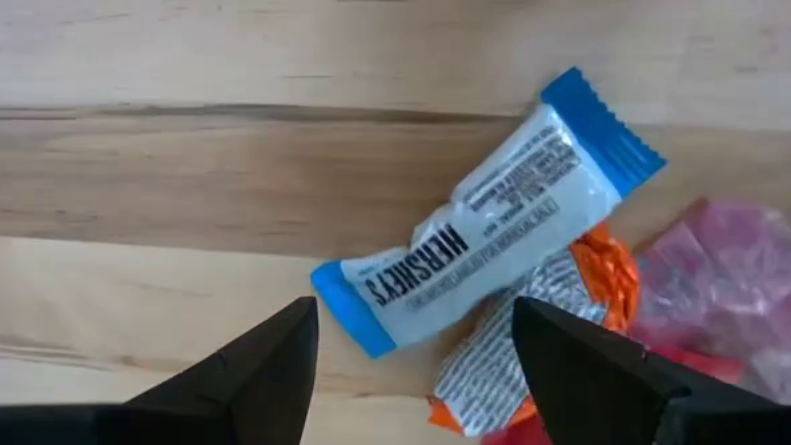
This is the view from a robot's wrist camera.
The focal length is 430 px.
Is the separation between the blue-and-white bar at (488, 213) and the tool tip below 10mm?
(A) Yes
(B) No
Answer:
(B)
